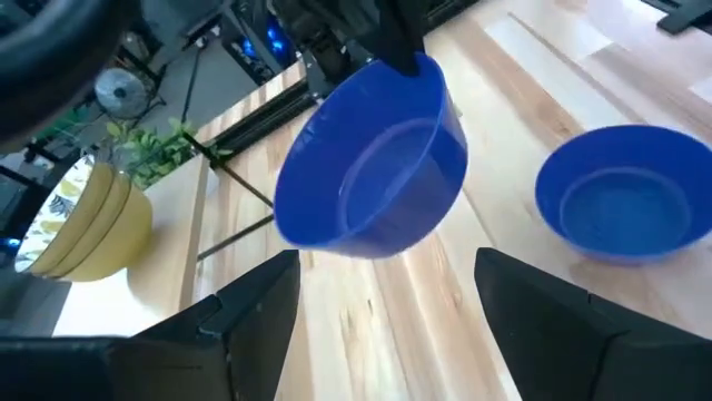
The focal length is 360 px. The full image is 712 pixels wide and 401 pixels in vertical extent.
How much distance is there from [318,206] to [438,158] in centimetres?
10.4

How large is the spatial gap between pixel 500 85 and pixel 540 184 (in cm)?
20.2

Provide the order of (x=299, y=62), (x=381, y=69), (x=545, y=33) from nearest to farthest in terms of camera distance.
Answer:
(x=381, y=69) < (x=545, y=33) < (x=299, y=62)

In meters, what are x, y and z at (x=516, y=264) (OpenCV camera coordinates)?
(0.040, 0.015, 0.092)

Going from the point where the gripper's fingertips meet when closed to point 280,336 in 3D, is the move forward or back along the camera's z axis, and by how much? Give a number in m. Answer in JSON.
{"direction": "back", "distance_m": 0.023}

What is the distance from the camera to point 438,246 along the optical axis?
0.384 m

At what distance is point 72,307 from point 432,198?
1.463ft

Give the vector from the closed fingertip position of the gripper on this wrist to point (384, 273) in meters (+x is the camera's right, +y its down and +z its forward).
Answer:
(0.019, 0.057, 0.290)

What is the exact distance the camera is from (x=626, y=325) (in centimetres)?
6.1

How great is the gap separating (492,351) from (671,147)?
0.721ft

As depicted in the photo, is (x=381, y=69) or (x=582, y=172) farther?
(x=582, y=172)

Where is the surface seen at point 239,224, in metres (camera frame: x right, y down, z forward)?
(-0.194, 0.032, 0.589)

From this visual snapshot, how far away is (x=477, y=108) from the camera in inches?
18.35

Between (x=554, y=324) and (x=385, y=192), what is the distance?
160 millimetres

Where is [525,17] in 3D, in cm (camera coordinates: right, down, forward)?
(24.2, -27.1, 51.6)

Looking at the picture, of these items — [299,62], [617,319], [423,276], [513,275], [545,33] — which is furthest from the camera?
[299,62]

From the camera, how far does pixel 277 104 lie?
2.355ft

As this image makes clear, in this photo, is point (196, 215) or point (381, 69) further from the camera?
point (196, 215)

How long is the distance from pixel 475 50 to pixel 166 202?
1.541 feet

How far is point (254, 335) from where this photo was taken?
0.071 metres

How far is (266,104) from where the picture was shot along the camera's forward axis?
2.425 feet

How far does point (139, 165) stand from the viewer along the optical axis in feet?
1.948

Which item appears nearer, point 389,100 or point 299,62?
point 389,100

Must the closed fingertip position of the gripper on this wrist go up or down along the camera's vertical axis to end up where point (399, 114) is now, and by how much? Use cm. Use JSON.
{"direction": "up", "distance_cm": 7.6}

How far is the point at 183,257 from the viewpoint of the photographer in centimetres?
34.0

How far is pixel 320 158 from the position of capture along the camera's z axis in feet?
0.793

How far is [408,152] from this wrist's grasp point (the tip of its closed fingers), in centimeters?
12.9
